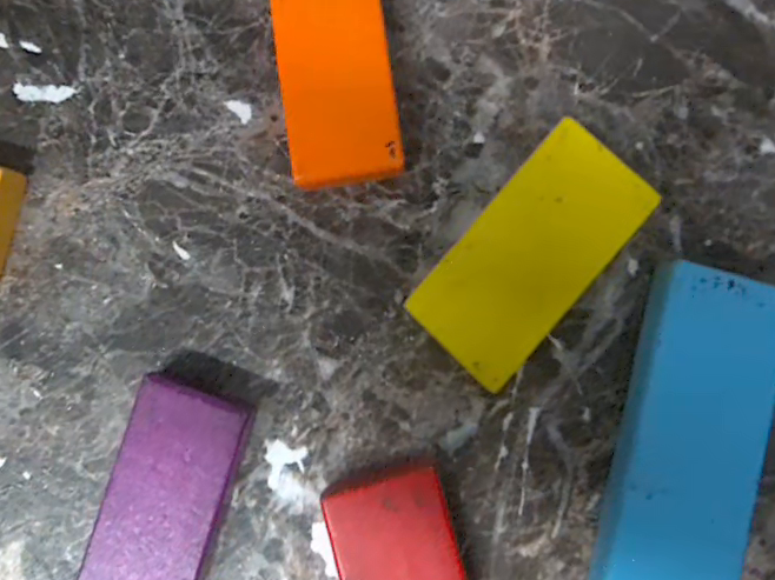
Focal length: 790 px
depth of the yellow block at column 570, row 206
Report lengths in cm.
Looks like 19.3 cm.
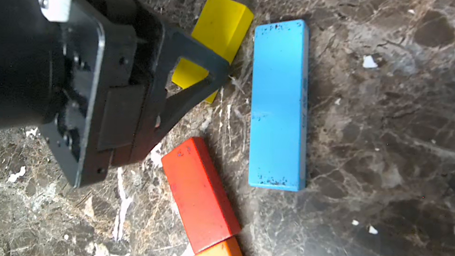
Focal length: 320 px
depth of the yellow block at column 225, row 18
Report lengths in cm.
Looks like 19.8 cm.
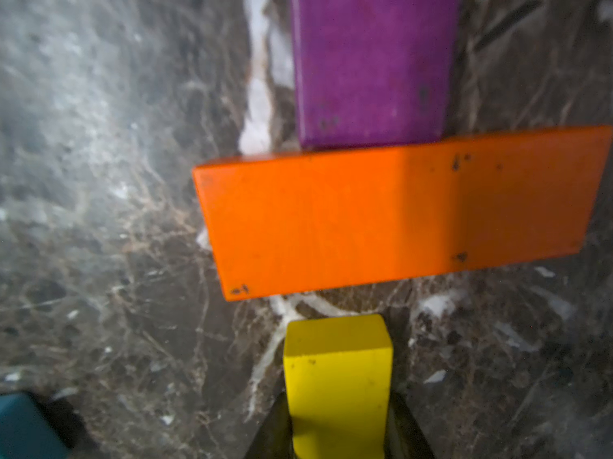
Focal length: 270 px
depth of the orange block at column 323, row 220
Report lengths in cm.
Looks like 5.8 cm.
